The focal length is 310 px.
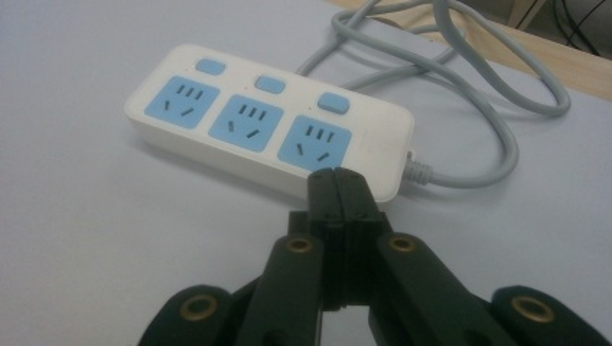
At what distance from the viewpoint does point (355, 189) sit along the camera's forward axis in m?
0.097

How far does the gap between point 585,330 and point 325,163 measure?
0.129 meters

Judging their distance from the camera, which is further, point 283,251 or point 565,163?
point 565,163

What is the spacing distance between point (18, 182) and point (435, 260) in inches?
9.22

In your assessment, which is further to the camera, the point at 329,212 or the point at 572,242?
the point at 572,242

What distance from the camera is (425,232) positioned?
185 millimetres

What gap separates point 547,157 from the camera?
0.216 m

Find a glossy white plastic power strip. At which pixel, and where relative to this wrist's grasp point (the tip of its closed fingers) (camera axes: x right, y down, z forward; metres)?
(266, 121), offset (-0.032, -0.036, 0.070)

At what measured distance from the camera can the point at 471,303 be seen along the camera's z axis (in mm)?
54

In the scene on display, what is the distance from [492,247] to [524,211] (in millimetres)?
36

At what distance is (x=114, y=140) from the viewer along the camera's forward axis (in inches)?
8.08

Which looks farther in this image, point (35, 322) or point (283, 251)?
point (35, 322)

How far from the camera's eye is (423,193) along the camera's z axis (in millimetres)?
197

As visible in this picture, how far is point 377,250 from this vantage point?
0.234 feet

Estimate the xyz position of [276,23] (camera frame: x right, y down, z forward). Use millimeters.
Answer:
(-26, -131, 275)

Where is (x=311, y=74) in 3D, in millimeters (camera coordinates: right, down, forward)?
(4, -77, 245)

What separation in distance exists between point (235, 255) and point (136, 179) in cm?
8.0

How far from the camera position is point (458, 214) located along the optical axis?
19.2 centimetres
